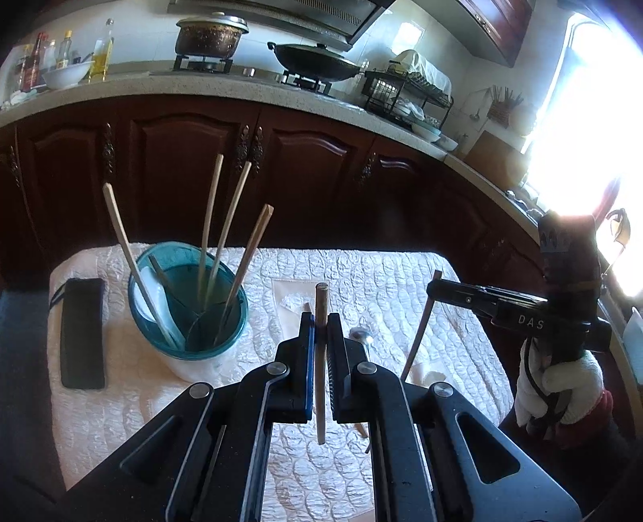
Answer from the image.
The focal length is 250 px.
Say how far point <370, 61> is from point <402, 215>. [mm] Answer in a sentence. It's about 872 millimeters.
How far back from the lens is point <404, 467> (mm)? Answer in a sentence. The depth is 39 millimeters.
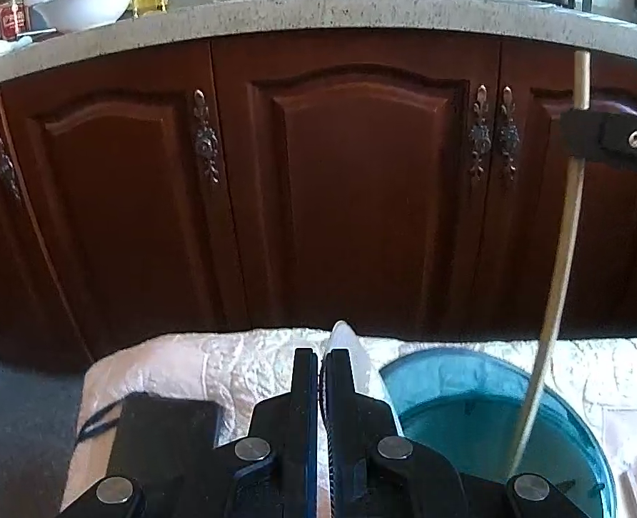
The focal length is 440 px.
Say how far point <420, 389> is from point <98, 51>. [mm] Answer in a sentence. It's about 615 millimeters.
How far back from the lens is point <10, 388> (mm)? Answer in a sentence. The depth is 956 millimeters.
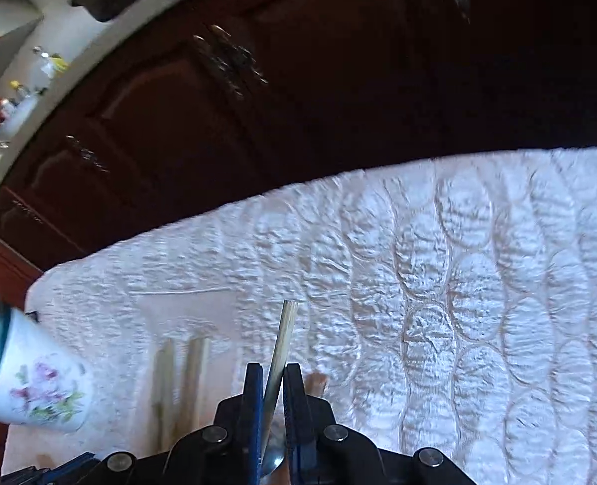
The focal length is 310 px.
Say how far point <377, 391> is from point <428, 59>. [mm] Answer in a sentence. It's about 544 millimeters.
How far back from the lens is point <377, 391> (mm)? Answer in a sentence. The depth is 147 millimeters.
